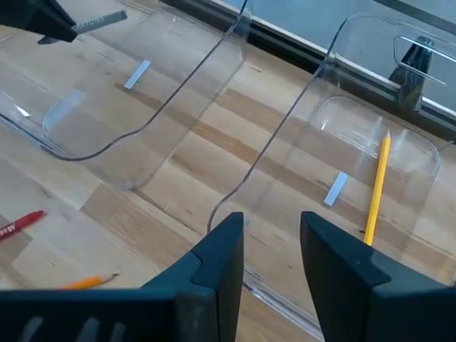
**Question:** Keeping the long yellow pencil at (376,198) where it is, which way must the orange pencil at (95,280) be moved to reach it, right or left?
**Answer:** right

**Question:** For the orange pencil at (95,280), the stationary target, which direction must the red crayon be moved horizontally in the image?
**Answer:** right

**Question:** Considering only up and down in the image, which one takes the gripper away from the orange pencil at (95,280)?
**Answer:** up

**Question:** Hey, in this wrist-cam shot, is the orange pencil at (95,280) down or up from the long yellow pencil at (376,198)?
**Answer:** down

